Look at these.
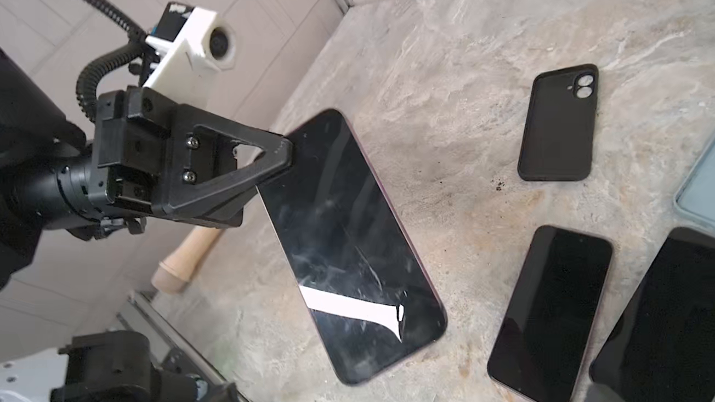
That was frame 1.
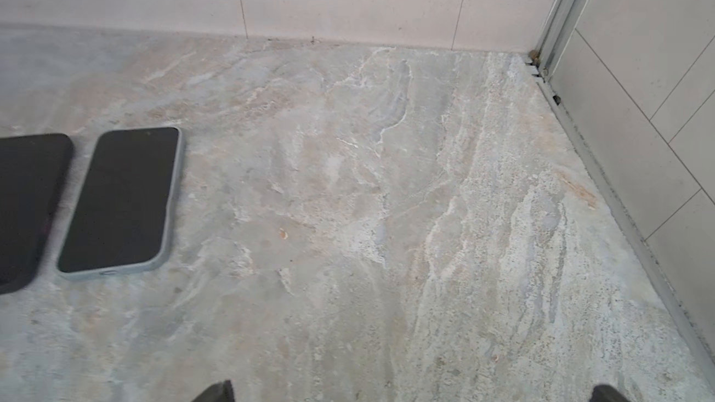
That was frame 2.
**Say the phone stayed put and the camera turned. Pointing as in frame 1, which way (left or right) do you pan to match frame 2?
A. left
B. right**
B. right

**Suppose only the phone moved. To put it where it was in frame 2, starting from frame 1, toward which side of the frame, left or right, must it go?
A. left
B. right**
A. left

